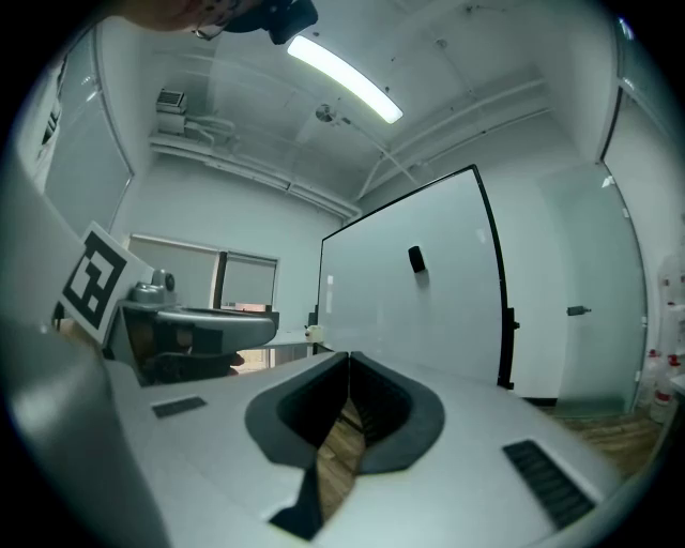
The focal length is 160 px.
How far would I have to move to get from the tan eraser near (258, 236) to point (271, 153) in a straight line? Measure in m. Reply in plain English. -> I'd need a view that shows the tan eraser, and this one doesn't.
